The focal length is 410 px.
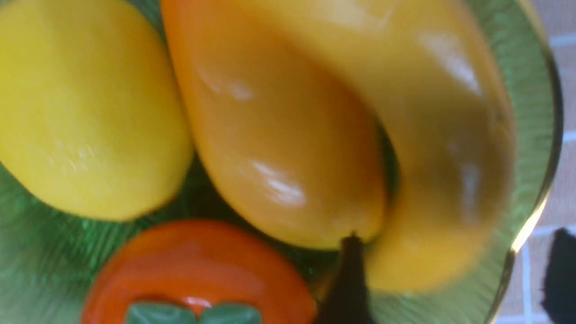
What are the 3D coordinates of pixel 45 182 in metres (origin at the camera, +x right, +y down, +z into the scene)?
(-0.085, 0.004, 0.139)

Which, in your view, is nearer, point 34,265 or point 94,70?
point 94,70

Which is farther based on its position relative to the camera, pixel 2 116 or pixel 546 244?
pixel 546 244

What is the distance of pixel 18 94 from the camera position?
0.430 ft

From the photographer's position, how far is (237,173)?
13.3cm

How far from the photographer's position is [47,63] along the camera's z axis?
129mm

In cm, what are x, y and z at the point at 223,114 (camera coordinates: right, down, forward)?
(-2.3, -1.7, 12.9)

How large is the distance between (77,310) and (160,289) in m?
0.083

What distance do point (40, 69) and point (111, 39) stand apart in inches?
0.93

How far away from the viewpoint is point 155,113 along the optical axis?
0.140 m

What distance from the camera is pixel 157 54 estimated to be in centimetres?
14.3

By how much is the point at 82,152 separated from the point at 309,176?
0.074 metres

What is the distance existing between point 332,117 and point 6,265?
166 millimetres

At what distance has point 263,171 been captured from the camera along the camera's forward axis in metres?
0.130

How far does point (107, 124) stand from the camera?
5.26 inches

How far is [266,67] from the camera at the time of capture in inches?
4.88
